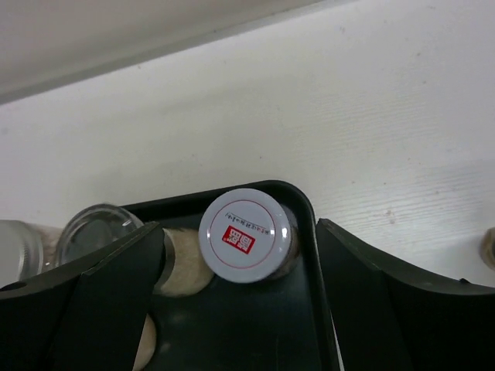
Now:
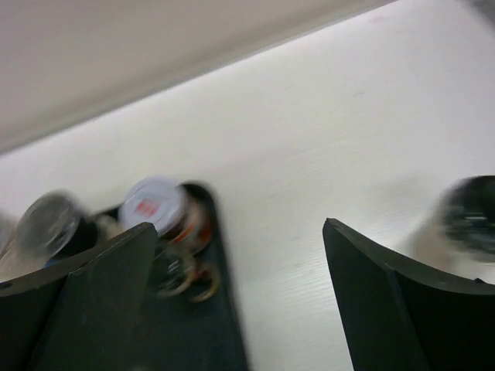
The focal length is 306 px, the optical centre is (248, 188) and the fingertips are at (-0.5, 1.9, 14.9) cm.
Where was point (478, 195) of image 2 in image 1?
out of view
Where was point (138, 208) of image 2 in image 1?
[224, 237]
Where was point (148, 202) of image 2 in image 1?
[236, 232]
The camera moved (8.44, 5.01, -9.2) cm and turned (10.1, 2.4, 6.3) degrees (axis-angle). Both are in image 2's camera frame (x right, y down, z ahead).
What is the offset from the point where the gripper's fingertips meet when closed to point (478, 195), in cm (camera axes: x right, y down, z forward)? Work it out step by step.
In image 1: out of view, so can't triangulate
Depth by eye ≈ 20.3 cm
Right of the camera ≈ 15.5 cm
Down from the camera ≈ 0.5 cm
Offset = (right, down, depth) - fingertips = (15.5, 0.5, 20.3) - (-0.5, 1.9, 14.9) = (16.0, -1.4, 5.4) cm
Between the fingers? no
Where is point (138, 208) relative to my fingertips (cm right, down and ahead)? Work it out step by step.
In image 1: (224, 237)
Lens distortion: small
Without the rotation = (224, 237) rotated by (-10.1, -2.4, -6.3) degrees = (219, 298)
Disparity in y = 298 - 208 = 90 px
Pixels from centre = 298 - 188 = 110 px
Depth = (focal length * move down - pixels from centre * move ahead) / disparity = (306 * 5.01 - 110 * (-9.2)) / 90 = (1533.06 - (-1012)) / 90 = 2545.06 / 90 = 28.3 cm
Right of the camera = (x - centre x) * depth / focal length = (138 - 248) * 28.3 / 306 = -10.2 cm
Down from the camera = (y - centre y) * depth / focal length = (208 - 188) * 28.3 / 306 = 1.8 cm
Offset = (right, down, depth) - fingertips = (-10.2, 1.8, 28.3) - (-0.5, 1.9, 14.9) = (-9.7, -0.1, 13.4) cm
Between the fingers? no
